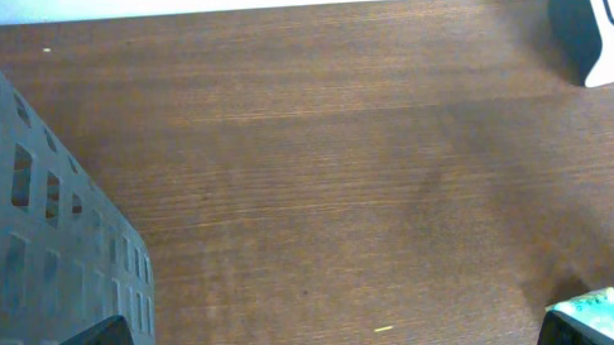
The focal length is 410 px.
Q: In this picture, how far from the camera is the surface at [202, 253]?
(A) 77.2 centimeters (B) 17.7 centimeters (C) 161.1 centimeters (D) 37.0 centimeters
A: (D)
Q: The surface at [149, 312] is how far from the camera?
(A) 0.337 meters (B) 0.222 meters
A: (A)
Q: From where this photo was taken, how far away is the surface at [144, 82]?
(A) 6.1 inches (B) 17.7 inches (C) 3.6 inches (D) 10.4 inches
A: (B)
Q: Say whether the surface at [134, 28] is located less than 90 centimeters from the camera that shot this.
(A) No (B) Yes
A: (B)
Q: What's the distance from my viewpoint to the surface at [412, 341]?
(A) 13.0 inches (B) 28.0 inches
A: (A)
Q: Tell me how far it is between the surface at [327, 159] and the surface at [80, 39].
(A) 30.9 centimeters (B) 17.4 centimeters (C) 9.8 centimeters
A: (A)
